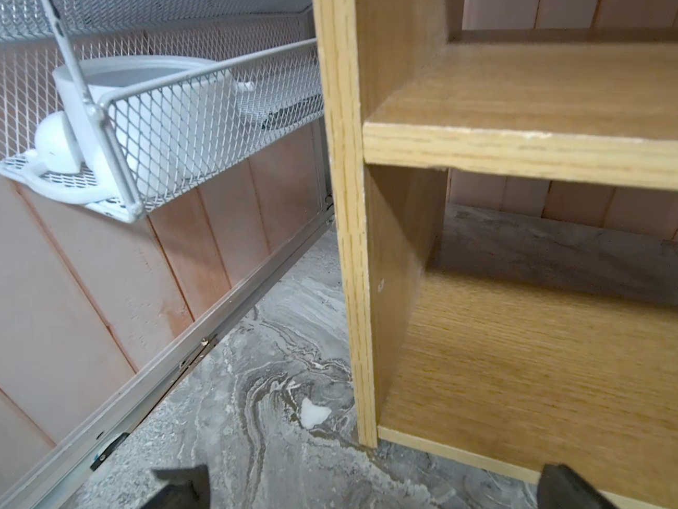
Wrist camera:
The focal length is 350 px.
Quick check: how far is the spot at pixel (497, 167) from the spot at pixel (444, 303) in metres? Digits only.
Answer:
0.174
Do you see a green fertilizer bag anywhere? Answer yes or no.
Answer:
No.
